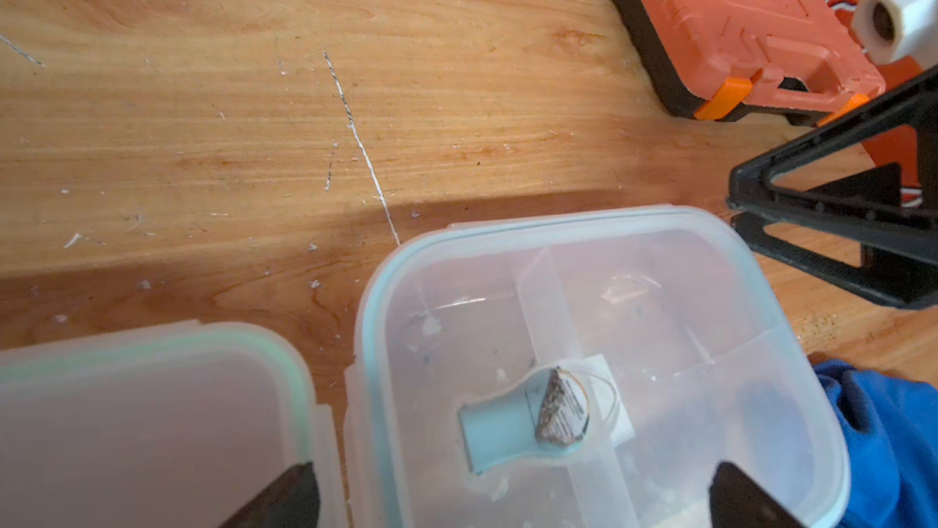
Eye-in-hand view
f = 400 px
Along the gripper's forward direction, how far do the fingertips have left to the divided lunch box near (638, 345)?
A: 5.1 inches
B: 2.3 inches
A: 5.1 inches
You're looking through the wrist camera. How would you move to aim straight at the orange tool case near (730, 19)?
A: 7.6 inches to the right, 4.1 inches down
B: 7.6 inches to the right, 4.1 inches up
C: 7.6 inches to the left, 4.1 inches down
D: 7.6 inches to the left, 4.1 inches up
B: 7.6 inches to the right, 4.1 inches up
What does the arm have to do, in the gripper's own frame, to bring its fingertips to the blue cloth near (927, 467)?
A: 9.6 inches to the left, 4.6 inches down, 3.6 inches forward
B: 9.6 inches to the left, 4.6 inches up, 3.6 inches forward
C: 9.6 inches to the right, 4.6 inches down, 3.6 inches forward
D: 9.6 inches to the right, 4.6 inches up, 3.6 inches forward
C: 9.6 inches to the right, 4.6 inches down, 3.6 inches forward
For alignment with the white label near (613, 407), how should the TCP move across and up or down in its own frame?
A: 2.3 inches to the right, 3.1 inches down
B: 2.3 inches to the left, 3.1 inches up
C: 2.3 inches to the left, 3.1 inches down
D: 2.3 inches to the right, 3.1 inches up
A: 2.3 inches to the right, 3.1 inches down
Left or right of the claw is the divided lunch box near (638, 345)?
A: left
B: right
B: right
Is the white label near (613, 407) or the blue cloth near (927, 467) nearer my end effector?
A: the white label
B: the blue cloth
A: the white label
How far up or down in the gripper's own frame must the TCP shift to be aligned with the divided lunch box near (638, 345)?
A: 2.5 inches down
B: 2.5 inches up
A: 2.5 inches down
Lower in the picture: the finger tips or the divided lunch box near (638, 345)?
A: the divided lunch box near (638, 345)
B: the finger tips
B: the finger tips
